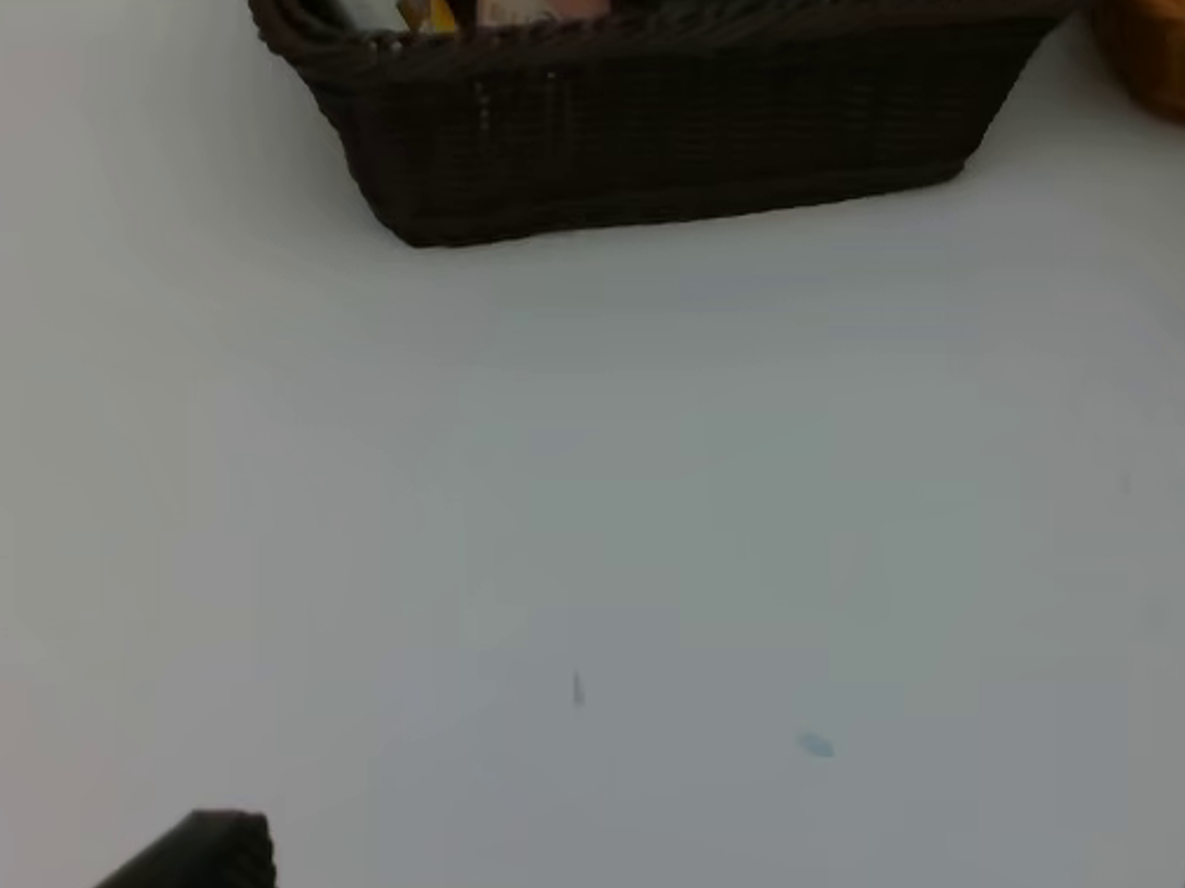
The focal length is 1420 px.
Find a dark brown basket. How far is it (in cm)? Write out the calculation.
Pixel: (764, 101)
Endpoints: (310, 89), (1010, 89)
Apparent size = 1010 - 310 = 700 px
Actual size ≈ 19.9 cm
Distance from the camera = focal length * actual size / apparent size = 1420 * 19.9 / 700 = 40.4 cm
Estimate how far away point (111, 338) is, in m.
0.399
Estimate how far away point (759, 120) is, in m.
0.406
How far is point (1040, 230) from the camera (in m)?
0.455
